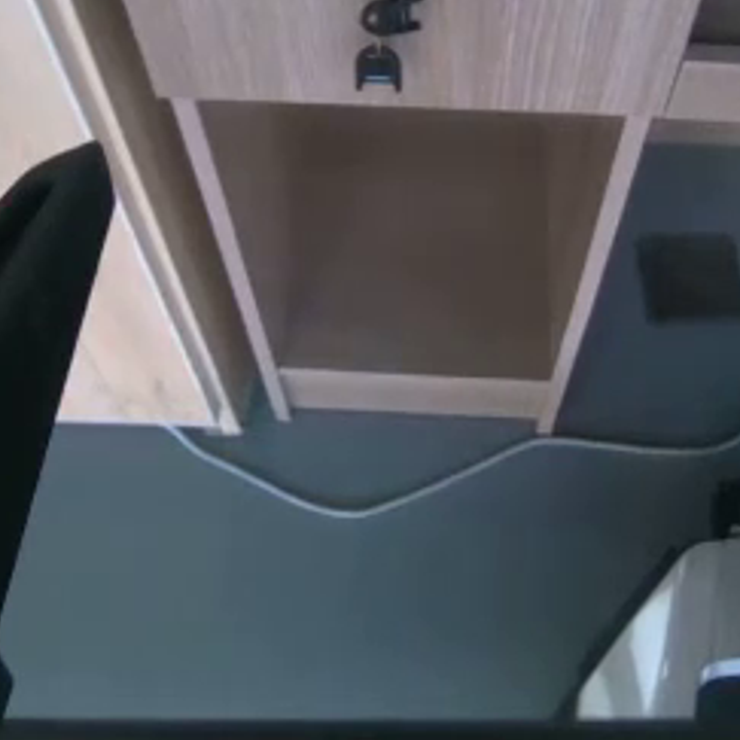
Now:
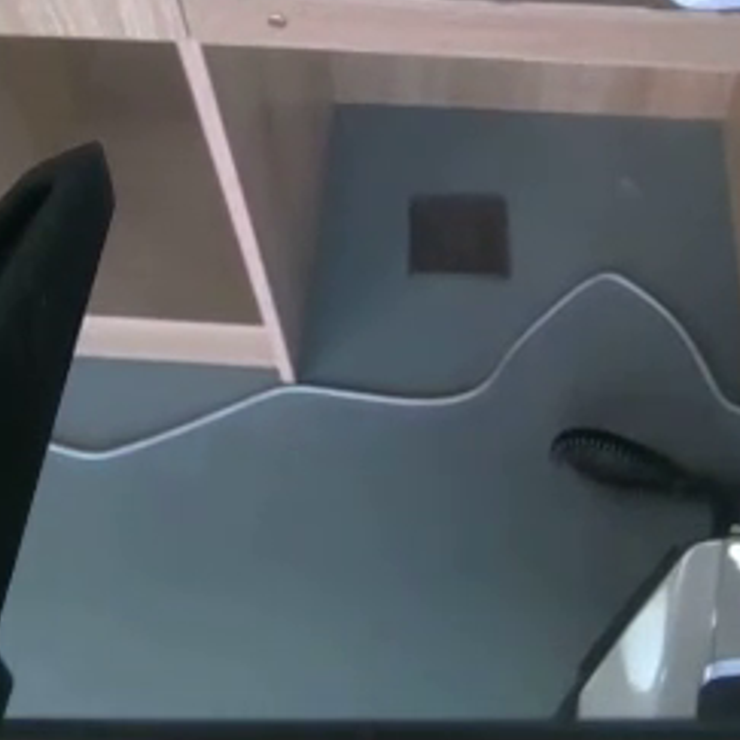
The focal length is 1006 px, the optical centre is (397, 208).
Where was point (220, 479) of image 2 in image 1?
[487, 538]
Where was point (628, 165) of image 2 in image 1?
out of view
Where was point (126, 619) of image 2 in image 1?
[412, 690]
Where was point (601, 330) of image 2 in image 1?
out of view
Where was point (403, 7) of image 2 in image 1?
out of view
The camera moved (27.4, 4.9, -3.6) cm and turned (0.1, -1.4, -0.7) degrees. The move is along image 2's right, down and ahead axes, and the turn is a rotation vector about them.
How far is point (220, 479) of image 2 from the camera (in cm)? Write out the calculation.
In image 1: (487, 538)
Lens distortion: small
Corrected for the turn = (487, 538) rotated by (-0.1, 1.4, 0.7) degrees = (508, 542)
Disparity in x = 508 - 220 = 288 px
Pixels from centre = 508 - 397 = 111 px
Depth = (focal length * move right - pixels from centre * move ahead) / disparity = (1006 * 27.4 - 111 * (-3.6)) / 288 = (27564.4 - (-399.6)) / 288 = 27964 / 288 = 97.1 cm
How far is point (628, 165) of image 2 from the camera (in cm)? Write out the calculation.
In image 1: out of view, so can't triangulate
Estimated depth ~ 113.7 cm
